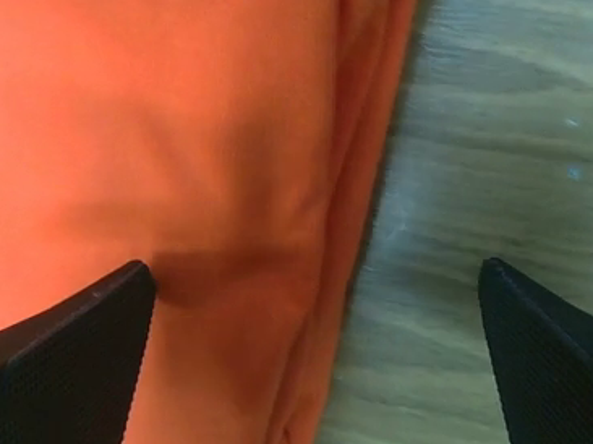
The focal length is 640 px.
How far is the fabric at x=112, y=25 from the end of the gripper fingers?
~7.1 cm
